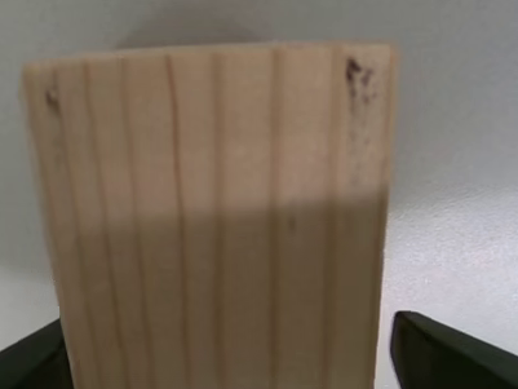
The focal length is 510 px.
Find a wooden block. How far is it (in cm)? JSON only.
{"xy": [216, 176], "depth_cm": 5.0}
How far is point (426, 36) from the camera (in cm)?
10.1
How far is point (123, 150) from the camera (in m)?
0.049
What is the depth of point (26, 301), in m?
0.122
